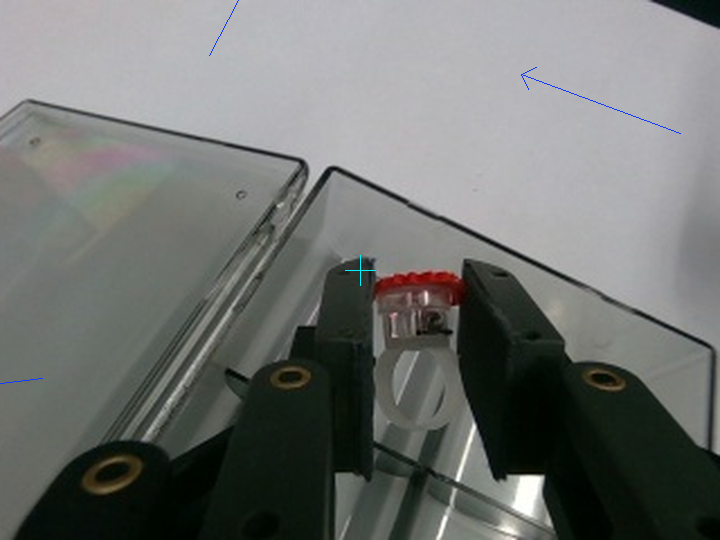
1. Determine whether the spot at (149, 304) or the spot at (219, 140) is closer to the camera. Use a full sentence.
Of the spot at (149, 304) and the spot at (219, 140), nearest the camera position is the spot at (149, 304).
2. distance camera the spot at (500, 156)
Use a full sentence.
Along the camera's viewing axis, the spot at (500, 156) is 8.7 inches out.
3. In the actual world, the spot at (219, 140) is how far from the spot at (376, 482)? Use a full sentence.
As the crow flies, the spot at (219, 140) to the spot at (376, 482) is 5.6 inches.
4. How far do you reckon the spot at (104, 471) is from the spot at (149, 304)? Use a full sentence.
The spot at (149, 304) lies at a distance from the spot at (104, 471) of about 4.4 inches.
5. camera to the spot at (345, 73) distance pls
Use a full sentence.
Looking through the camera, the spot at (345, 73) is about 9.0 inches away.
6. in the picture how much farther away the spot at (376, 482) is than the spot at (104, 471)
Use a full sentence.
The additional distance from the camera to the spot at (376, 482), beyond the spot at (104, 471), is 3.5 inches.
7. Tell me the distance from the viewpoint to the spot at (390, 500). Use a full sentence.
Looking through the camera, the spot at (390, 500) is about 5.7 inches away.
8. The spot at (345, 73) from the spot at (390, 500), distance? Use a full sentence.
The vector from the spot at (345, 73) to the spot at (390, 500) has a length of 7.2 inches.
